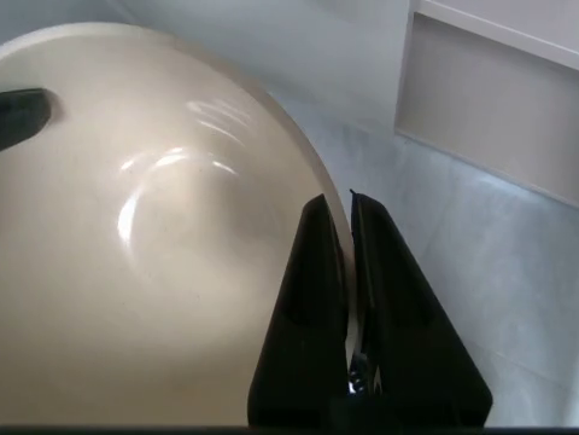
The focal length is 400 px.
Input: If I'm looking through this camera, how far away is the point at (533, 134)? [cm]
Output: 55.7 cm.
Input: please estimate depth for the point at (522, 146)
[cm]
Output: 56.2 cm.
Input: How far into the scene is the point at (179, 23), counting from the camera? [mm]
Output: 500 mm.
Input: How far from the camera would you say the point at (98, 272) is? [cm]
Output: 18.8 cm.
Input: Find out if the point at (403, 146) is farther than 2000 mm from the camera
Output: No.
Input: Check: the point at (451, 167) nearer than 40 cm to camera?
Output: No.
